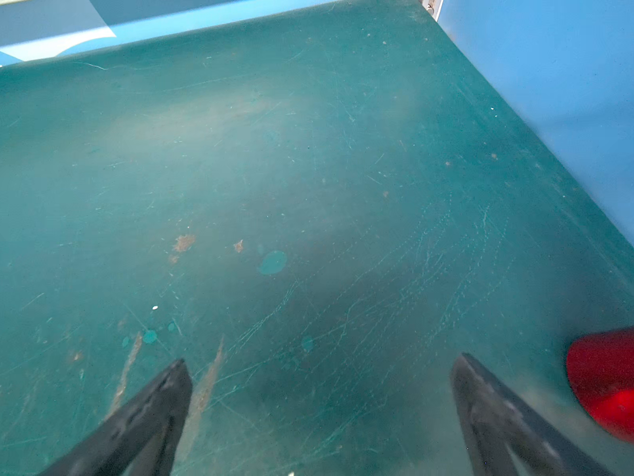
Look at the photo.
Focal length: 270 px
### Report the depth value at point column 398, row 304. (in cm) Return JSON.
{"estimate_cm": 17.0}

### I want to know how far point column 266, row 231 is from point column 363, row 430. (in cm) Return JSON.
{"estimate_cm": 12.4}

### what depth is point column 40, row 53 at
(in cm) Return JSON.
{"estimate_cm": 30.5}

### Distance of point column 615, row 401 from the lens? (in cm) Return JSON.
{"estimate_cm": 12.4}

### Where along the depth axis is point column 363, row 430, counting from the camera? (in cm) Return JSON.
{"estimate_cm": 14.4}

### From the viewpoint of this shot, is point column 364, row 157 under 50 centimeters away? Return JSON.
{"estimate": true}

